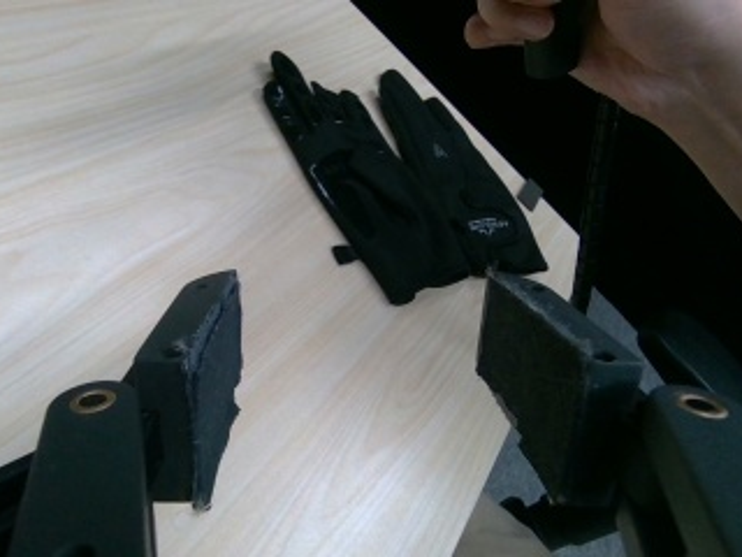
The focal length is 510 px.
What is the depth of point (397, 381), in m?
0.30
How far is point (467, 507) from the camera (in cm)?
28.2
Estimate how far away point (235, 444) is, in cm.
23.9
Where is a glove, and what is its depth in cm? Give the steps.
Location: (367, 189)
Edge pixels: (273, 53), (433, 287)
Apparent size = √((433 − 273)² + (287 − 53)²) = 283 px
Real size ≈ 21.2 cm
Distance from the camera = focal length × real size ÷ apparent size = 510 × 21.2 ÷ 283 = 38.2 cm
